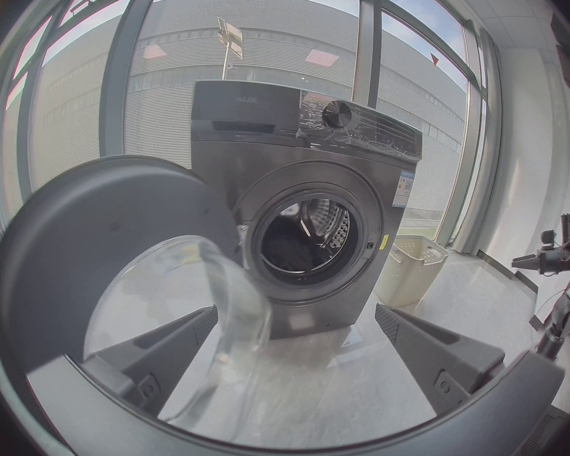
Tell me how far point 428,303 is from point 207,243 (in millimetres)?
1253

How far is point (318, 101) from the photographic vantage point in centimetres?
28.5

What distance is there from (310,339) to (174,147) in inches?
47.60

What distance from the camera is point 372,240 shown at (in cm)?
48.0

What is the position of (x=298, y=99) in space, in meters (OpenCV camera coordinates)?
(0.025, -0.254, 0.278)

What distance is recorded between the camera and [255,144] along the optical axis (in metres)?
0.306

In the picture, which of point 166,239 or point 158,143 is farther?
point 158,143

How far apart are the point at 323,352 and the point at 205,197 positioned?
718mm

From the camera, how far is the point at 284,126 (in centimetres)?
29.1

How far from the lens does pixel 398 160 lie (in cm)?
36.5

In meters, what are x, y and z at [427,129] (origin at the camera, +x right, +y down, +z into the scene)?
(1.115, -0.774, 0.923)

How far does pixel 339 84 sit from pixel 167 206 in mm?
1135

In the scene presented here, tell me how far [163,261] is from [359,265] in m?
0.529

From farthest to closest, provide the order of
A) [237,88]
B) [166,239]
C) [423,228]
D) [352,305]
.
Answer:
[423,228]
[352,305]
[237,88]
[166,239]

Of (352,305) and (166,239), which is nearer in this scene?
(166,239)

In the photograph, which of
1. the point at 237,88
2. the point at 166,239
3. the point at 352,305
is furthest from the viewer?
the point at 352,305

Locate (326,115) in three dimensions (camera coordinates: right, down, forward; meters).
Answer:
(0.084, -0.230, 0.294)

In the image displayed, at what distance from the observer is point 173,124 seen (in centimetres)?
74.9

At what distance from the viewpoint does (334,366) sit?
1.732 feet

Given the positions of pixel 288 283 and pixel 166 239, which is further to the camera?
pixel 288 283

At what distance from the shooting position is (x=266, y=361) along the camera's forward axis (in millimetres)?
540

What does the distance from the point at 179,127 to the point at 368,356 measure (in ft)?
4.835

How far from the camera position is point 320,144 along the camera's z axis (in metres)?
0.322
